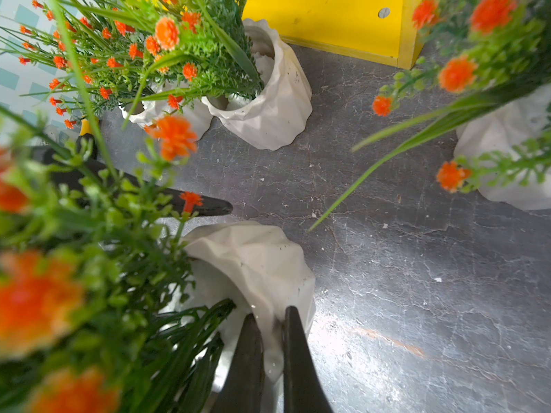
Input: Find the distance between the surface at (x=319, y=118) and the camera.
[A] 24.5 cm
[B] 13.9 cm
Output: A
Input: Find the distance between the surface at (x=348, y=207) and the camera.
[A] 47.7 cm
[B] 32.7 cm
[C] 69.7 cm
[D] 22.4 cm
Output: D
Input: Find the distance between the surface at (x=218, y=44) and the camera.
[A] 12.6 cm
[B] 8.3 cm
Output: A
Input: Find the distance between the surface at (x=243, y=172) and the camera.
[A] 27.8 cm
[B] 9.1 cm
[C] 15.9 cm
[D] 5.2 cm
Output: A
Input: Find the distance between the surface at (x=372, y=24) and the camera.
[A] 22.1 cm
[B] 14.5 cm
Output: A
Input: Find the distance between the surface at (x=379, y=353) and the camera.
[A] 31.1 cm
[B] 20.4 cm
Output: B
